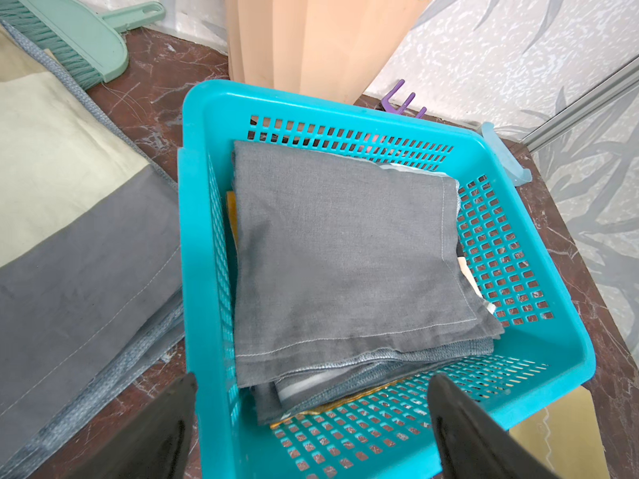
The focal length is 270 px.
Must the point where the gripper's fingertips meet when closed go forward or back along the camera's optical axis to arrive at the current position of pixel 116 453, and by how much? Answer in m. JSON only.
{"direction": "back", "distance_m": 0.035}

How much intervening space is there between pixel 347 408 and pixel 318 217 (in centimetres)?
15.1

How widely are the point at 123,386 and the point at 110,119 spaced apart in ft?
0.769

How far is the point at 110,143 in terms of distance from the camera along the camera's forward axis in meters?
0.219

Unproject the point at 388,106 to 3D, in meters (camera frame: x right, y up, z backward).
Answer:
(0.116, 0.211, -0.457)

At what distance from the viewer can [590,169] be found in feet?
1.987

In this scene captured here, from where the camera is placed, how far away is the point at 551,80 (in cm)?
55.5

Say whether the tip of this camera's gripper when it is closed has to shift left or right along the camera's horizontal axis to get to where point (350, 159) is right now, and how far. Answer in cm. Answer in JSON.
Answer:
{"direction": "right", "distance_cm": 3.4}

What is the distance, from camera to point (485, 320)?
0.288m

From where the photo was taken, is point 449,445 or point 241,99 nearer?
point 449,445

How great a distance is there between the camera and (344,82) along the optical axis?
26.7 cm

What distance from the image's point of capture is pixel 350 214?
0.890ft

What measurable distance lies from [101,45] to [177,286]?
271 mm

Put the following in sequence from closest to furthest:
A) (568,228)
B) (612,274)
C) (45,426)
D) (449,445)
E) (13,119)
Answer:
(449,445)
(45,426)
(13,119)
(612,274)
(568,228)

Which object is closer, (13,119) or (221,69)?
(13,119)

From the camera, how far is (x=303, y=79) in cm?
25.8

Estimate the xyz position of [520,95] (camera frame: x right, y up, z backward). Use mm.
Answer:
(422, 283, -578)

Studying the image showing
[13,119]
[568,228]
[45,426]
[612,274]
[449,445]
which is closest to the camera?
[449,445]

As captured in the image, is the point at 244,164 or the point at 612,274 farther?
the point at 612,274

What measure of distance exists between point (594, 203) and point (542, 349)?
51.9 cm

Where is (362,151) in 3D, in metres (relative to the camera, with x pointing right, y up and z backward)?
(0.044, 0.088, -0.287)

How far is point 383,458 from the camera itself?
0.152 meters

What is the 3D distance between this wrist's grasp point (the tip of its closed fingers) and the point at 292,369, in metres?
0.109

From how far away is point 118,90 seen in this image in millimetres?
275

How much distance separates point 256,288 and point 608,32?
716 millimetres

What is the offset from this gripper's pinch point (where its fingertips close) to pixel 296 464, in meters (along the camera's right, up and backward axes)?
(-0.010, -0.070, -0.058)

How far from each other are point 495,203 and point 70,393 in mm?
424
